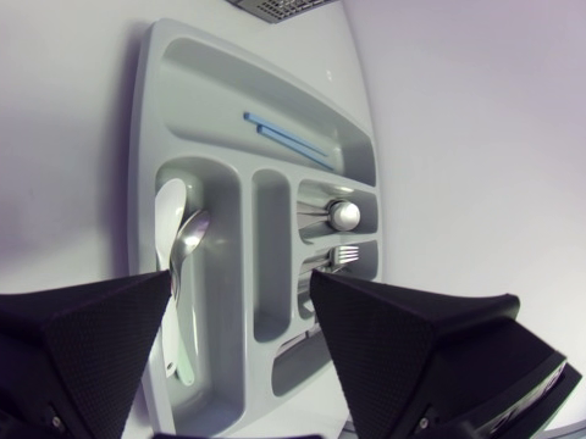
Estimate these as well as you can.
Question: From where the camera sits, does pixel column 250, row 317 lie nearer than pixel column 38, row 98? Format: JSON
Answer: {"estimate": false}

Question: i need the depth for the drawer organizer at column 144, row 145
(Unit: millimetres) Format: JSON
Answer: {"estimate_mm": 118}

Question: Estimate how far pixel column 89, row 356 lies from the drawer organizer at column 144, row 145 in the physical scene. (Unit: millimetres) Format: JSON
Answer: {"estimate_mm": 104}

